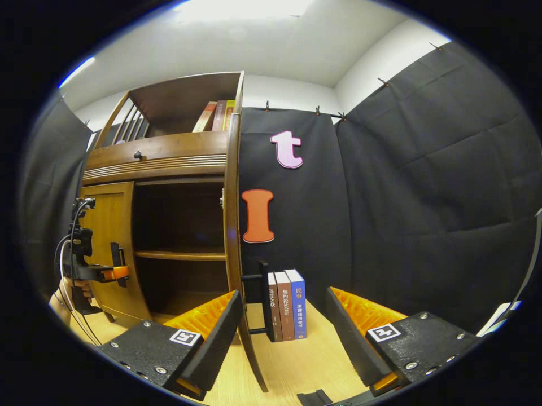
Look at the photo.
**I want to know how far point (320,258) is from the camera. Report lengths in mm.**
The camera is 946 mm from point (320,258).

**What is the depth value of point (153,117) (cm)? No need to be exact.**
About 82 cm.

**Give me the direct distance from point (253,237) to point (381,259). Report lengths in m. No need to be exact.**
They're about 0.68 m apart.

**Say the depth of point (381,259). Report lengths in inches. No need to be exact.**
Roughly 29 in.

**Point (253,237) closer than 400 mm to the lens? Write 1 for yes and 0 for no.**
0

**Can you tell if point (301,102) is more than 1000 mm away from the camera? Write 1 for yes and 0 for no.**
1

